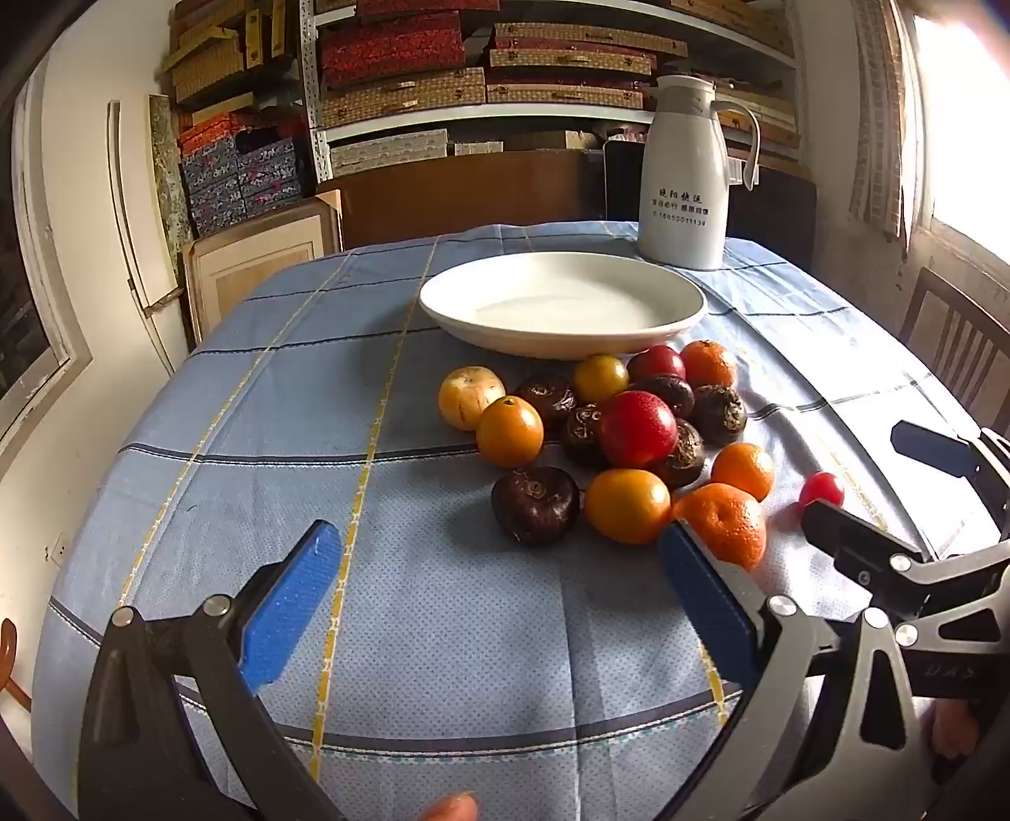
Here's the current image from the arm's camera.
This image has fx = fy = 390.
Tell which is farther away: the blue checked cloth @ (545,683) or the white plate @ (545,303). the white plate
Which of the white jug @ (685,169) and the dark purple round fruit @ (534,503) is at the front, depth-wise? the dark purple round fruit
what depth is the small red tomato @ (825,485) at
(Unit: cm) 15.3 centimetres
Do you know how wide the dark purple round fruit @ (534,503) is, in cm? 4.0 centimetres
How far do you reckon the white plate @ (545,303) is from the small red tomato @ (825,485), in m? 0.301 metres
